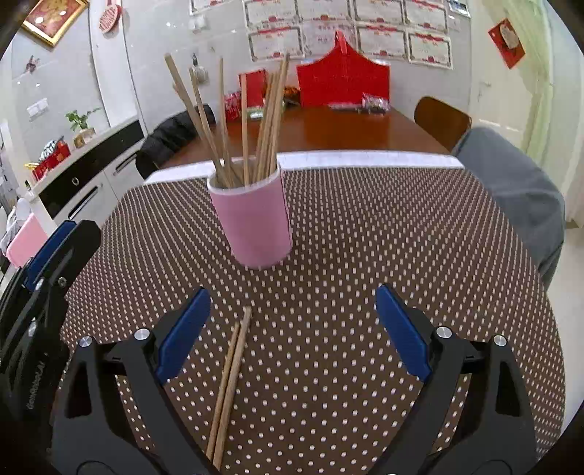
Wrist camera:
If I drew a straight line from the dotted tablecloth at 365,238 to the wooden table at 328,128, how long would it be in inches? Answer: Approx. 18.6 inches.
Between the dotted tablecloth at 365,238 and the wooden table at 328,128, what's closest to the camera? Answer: The dotted tablecloth.
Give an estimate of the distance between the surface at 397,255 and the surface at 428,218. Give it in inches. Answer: Approx. 3.8 inches.
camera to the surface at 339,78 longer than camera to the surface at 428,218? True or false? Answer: True.
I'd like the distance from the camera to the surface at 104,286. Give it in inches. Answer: Approx. 10.1 inches.
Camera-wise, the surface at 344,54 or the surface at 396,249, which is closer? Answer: The surface at 396,249.
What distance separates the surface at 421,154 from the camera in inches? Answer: Approx. 17.8 inches.
